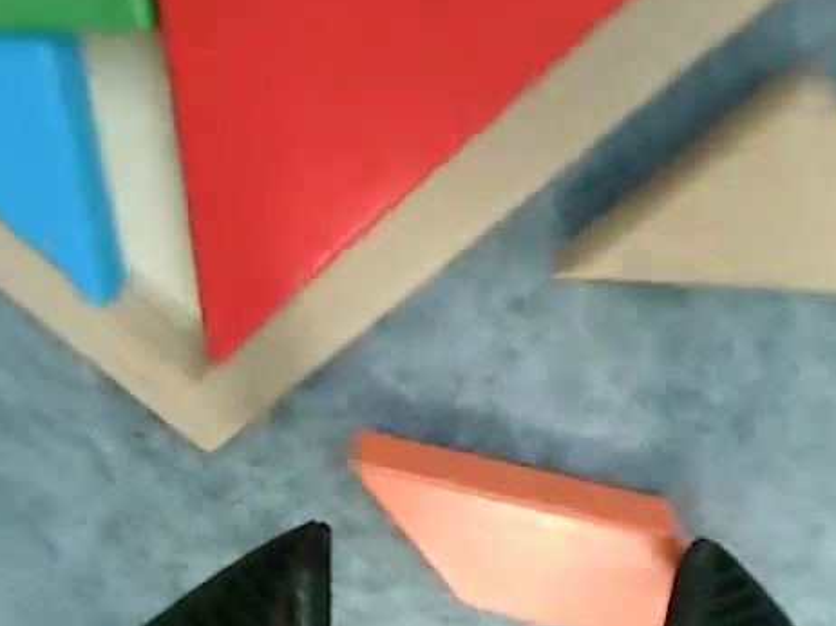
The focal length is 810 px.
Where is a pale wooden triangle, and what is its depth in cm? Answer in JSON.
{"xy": [769, 232], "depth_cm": 9.0}
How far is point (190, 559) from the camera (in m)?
0.150
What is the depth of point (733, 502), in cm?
12.3
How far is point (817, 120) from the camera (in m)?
0.084
